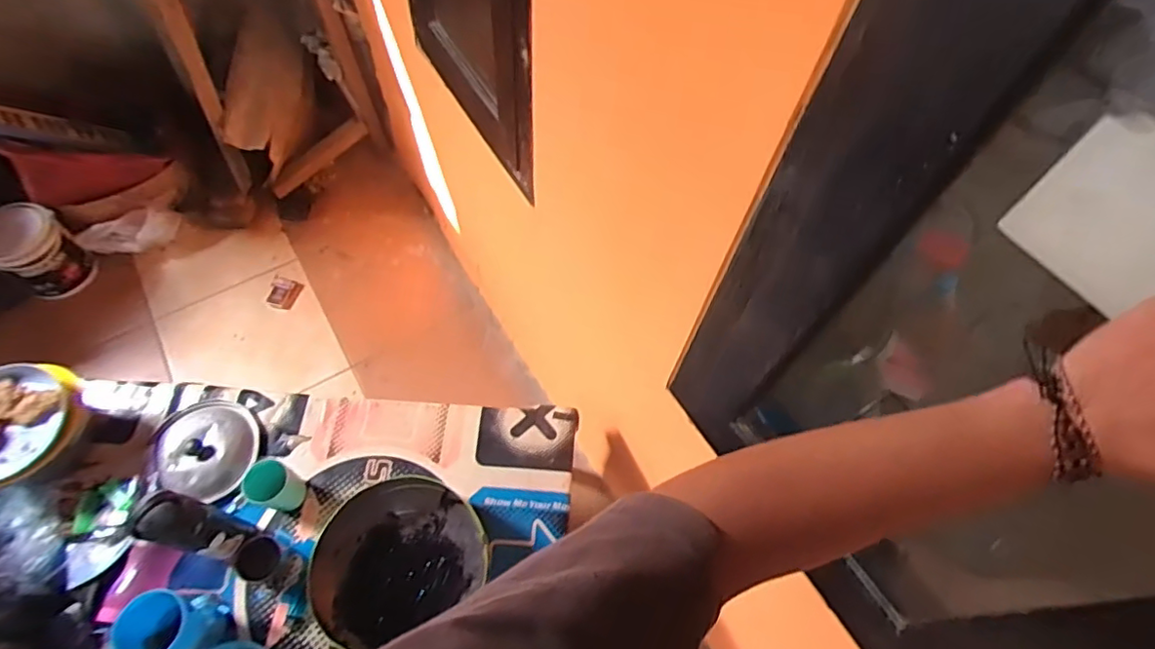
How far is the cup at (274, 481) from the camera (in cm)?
99.2
